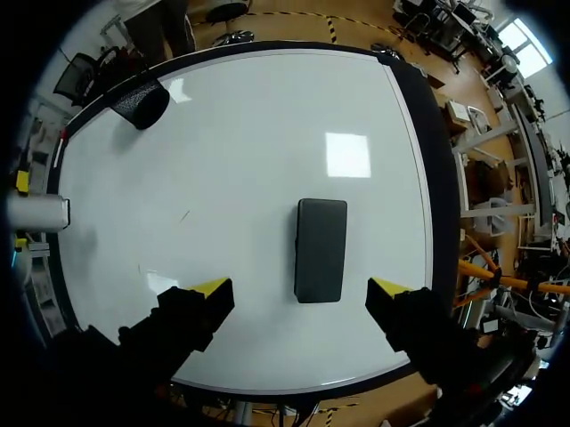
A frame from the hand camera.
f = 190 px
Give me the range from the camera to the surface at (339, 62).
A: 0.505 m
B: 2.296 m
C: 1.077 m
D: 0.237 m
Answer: D
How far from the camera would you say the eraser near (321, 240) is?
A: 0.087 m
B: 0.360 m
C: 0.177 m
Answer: C
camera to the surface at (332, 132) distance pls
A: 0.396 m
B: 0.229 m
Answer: B
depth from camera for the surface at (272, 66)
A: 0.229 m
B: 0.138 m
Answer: A
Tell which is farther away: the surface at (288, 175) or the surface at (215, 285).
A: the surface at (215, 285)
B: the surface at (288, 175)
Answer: B
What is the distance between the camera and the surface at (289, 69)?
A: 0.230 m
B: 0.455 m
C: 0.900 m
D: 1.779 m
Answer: A
